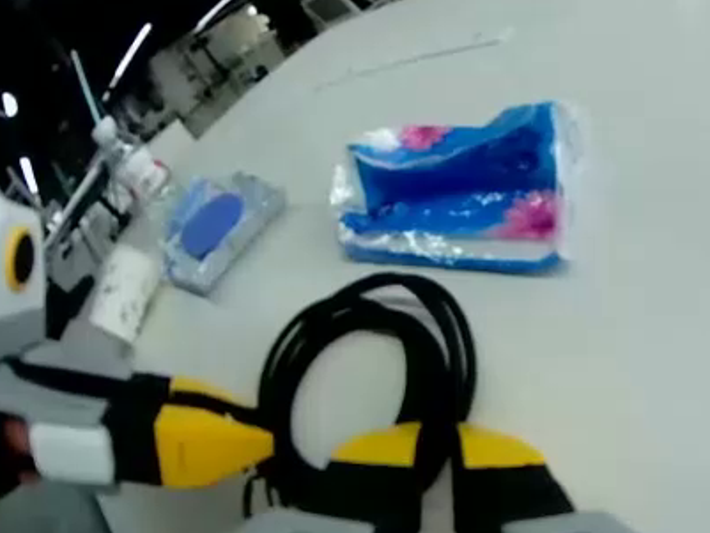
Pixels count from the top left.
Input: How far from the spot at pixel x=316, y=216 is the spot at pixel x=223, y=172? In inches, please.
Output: 11.4 inches.
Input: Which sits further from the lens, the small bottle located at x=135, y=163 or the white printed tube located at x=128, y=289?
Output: The small bottle.
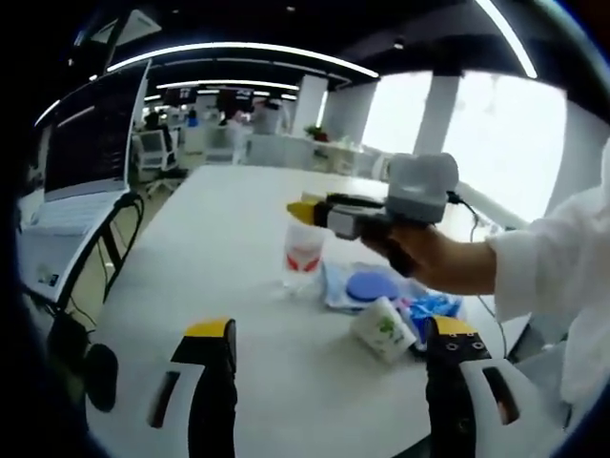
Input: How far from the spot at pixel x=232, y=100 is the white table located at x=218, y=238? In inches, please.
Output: 121.2 inches.
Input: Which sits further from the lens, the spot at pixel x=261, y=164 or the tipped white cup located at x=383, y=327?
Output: The spot at pixel x=261, y=164.
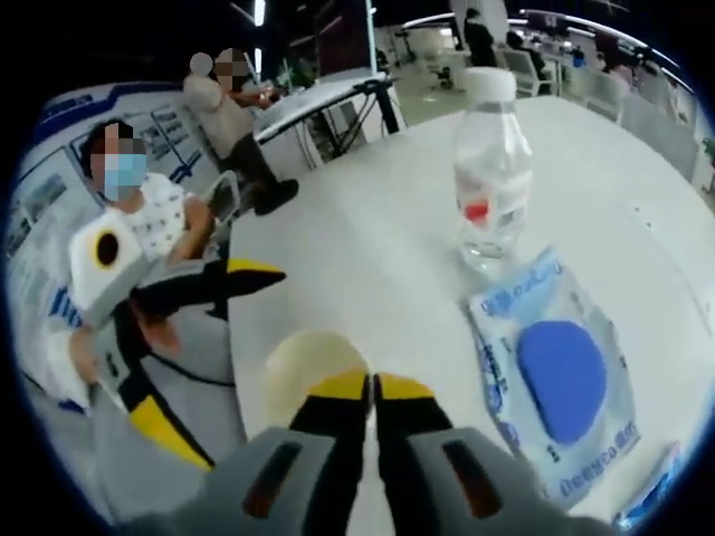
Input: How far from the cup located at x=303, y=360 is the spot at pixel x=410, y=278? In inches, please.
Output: 5.4 inches.
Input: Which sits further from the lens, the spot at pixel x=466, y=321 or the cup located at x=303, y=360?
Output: The spot at pixel x=466, y=321.
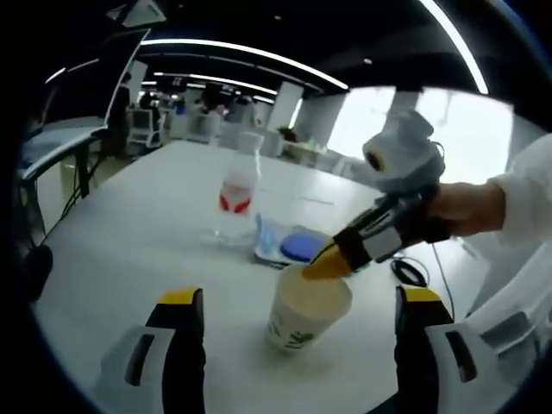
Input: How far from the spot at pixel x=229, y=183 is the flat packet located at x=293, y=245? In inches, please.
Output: 6.3 inches.
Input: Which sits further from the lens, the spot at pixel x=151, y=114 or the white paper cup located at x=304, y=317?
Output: The spot at pixel x=151, y=114.
